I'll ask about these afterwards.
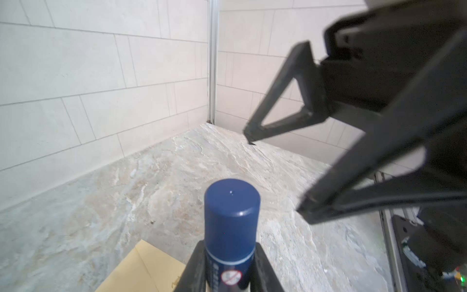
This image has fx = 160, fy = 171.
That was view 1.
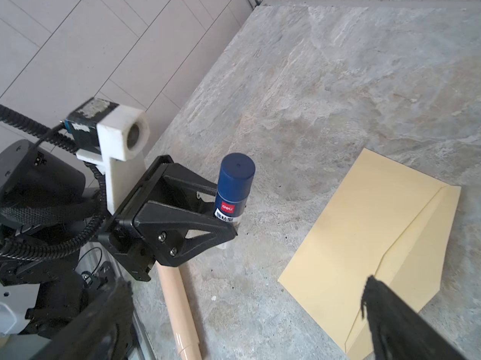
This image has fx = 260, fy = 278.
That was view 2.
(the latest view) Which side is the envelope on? right
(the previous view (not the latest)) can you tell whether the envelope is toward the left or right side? left
